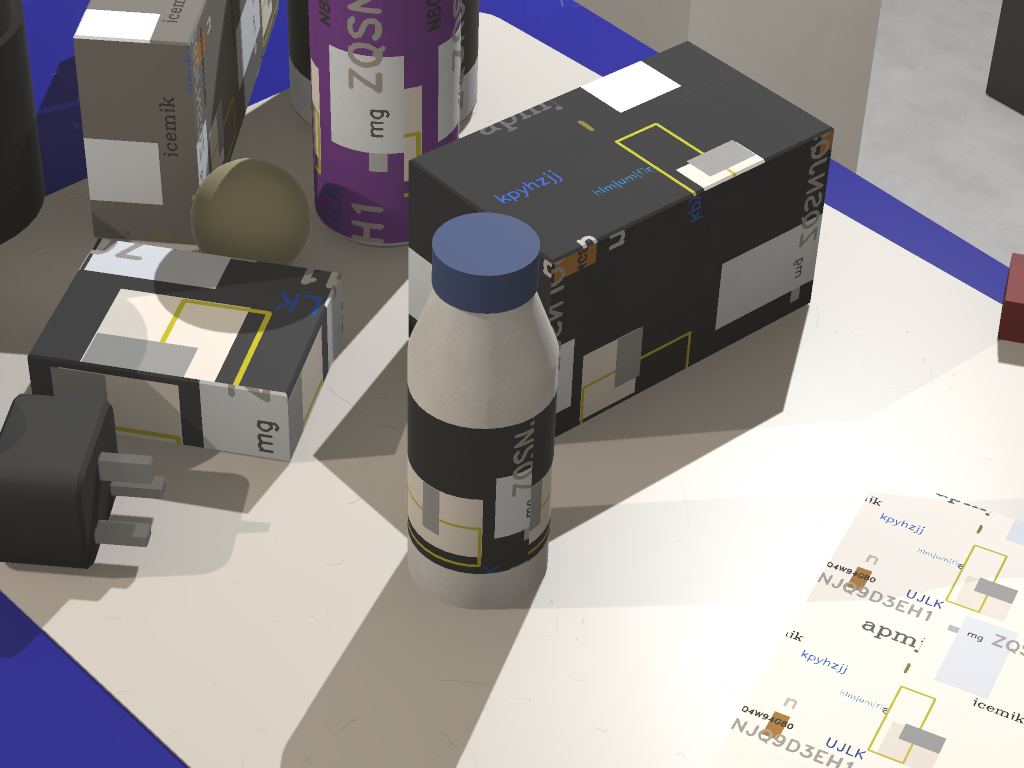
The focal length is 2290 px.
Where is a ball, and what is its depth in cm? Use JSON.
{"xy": [252, 212], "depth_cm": 79.0}
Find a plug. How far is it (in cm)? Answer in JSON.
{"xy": [67, 482], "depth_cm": 67.8}
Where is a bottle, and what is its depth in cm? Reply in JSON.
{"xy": [481, 417], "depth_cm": 64.5}
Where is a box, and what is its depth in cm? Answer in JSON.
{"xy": [163, 104], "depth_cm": 79.6}
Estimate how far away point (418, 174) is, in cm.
74.7
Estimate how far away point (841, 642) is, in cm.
68.7
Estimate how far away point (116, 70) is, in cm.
78.9
